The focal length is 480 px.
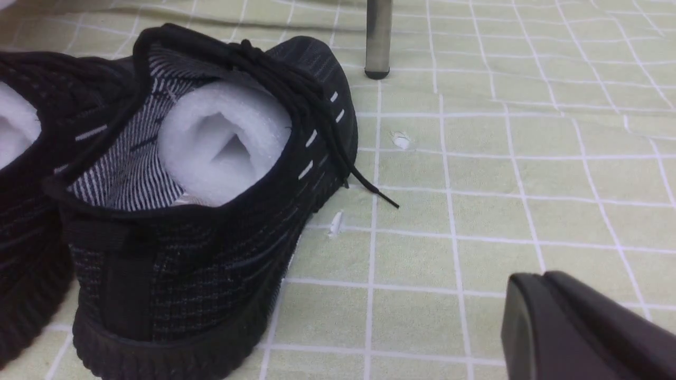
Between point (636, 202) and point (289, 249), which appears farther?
point (636, 202)

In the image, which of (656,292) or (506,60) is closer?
(656,292)

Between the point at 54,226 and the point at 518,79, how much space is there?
0.377m

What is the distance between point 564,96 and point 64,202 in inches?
15.36

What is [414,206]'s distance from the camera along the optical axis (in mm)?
316

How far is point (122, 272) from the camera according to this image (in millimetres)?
181

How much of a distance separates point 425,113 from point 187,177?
206 millimetres

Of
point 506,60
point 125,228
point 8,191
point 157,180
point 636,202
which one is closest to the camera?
point 125,228

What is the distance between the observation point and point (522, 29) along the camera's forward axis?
1.660 feet

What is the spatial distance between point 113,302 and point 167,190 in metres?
0.083

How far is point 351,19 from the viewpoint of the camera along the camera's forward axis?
1.648 feet

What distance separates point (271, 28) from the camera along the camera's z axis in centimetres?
48.6

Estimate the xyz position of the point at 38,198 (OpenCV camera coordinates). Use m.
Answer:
(-0.143, 0.000, 0.222)

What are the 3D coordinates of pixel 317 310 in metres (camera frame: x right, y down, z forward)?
(-0.017, 0.060, 0.259)

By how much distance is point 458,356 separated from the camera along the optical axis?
0.241 metres

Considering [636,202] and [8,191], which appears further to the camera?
[636,202]

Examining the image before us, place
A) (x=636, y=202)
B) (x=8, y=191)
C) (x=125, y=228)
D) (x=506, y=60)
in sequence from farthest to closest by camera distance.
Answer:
(x=506, y=60)
(x=636, y=202)
(x=8, y=191)
(x=125, y=228)

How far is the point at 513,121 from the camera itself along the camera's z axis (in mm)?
384

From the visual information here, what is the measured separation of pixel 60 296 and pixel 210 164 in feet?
0.339

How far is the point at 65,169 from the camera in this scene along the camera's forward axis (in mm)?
191

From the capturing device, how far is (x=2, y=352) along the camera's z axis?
222 millimetres

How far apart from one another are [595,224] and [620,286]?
4.9 cm

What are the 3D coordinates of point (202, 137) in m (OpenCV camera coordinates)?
(-0.077, -0.032, 0.254)
